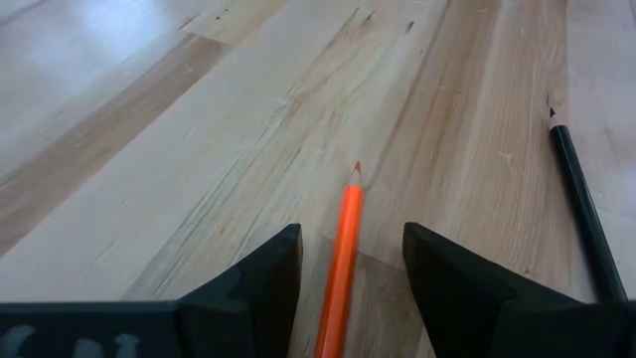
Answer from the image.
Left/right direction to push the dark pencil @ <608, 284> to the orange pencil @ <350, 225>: left.
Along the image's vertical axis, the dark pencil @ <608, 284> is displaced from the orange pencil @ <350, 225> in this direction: down.
